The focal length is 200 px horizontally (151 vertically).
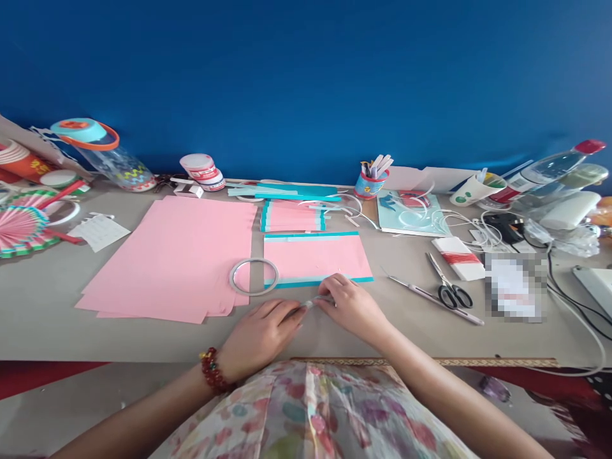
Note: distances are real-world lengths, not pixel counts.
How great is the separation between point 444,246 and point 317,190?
34.4 centimetres

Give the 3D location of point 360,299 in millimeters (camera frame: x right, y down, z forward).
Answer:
(82, 139, 299)

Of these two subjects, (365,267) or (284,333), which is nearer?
(284,333)

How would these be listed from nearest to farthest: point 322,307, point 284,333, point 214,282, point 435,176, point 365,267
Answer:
point 284,333
point 322,307
point 214,282
point 365,267
point 435,176

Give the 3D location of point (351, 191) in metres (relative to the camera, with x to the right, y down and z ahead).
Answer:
(0.122, -0.133, 0.527)

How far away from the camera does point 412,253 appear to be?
1.435 ft

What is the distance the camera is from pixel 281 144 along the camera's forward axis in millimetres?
461

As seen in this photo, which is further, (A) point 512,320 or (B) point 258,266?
(A) point 512,320

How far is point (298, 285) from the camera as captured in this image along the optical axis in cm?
37.4

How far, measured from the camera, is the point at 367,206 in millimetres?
500

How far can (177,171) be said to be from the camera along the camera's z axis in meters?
0.494

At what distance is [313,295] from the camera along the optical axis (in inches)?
14.44

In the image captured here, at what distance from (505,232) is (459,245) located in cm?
13.3

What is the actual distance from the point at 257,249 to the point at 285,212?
13.1 cm

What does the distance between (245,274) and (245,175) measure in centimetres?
33.0

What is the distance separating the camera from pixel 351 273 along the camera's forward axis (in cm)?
39.6

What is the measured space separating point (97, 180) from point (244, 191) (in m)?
0.369

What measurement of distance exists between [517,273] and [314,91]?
661 mm

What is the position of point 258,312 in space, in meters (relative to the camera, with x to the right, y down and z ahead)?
(-0.072, 0.169, 0.307)

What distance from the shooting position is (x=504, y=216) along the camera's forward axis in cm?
49.7

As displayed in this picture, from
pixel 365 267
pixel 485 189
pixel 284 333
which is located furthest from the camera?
pixel 485 189

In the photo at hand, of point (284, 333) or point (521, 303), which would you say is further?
point (521, 303)

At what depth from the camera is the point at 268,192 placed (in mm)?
486
